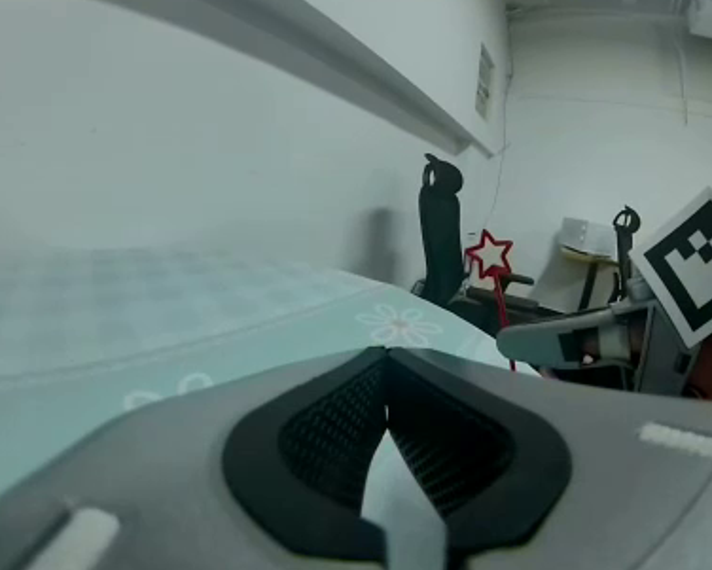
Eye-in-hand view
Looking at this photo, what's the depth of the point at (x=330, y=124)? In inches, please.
38.9in
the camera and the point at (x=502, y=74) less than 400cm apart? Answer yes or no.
yes
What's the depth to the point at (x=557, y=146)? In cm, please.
204.5cm
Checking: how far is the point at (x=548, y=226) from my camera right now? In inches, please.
89.8in
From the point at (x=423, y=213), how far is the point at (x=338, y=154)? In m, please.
0.426m
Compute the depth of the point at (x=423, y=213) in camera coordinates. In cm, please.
106.8cm
